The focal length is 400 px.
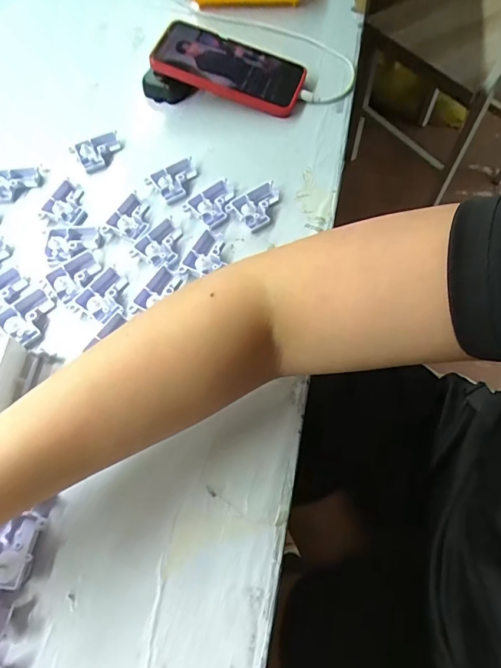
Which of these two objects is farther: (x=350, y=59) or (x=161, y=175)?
(x=350, y=59)

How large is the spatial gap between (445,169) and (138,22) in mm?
869

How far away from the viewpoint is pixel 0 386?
0.289m

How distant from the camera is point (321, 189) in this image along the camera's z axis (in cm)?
38.5

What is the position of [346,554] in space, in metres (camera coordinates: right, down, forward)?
(0.106, 0.245, 0.450)

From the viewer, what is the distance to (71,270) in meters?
0.360

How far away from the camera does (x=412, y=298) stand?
0.618 feet

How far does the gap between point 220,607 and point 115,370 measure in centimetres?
15.7

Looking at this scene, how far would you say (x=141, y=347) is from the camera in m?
0.212

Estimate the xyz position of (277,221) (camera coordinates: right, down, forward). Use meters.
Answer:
(0.026, -0.106, 0.380)

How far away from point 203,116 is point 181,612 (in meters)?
0.465

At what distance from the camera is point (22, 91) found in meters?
0.596

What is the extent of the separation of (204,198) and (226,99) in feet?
0.468

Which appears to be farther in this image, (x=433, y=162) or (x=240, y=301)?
(x=433, y=162)

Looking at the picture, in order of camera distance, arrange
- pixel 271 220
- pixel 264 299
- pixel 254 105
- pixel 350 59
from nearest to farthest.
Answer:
pixel 264 299
pixel 271 220
pixel 254 105
pixel 350 59

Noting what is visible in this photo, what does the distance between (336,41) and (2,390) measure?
53.6 centimetres

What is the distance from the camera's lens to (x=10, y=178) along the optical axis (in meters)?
0.406

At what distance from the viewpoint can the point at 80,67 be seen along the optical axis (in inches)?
22.17

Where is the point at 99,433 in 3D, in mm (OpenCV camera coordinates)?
(-78, 52, 210)

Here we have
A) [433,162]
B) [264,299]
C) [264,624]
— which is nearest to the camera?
[264,299]

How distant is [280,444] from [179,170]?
28.5 cm

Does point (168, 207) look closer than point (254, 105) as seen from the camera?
Yes

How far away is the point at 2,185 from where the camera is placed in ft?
1.311
